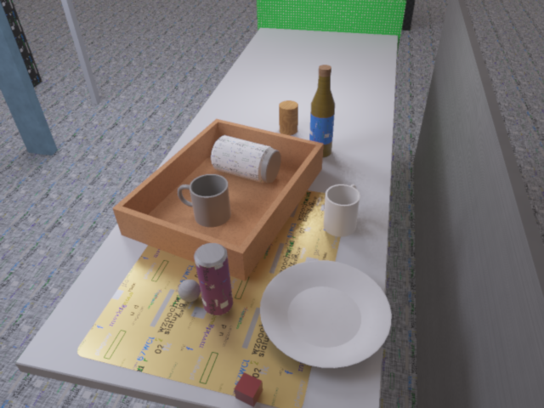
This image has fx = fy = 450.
[request] Guess how far the mug at <208, 206> is from the lens.
1. 92.4 cm
2. 62.9 cm
[reply] 1.
[request] what is distance of the jar at <246, 159> to the camera
1. 103.2 cm
2. 638.5 cm
3. 189.4 cm
4. 347.8 cm
[reply] 1.
[request] what depth is the point at <258, 199> at
1. 200.3 cm
2. 53.1 cm
3. 103.1 cm
[reply] 3.
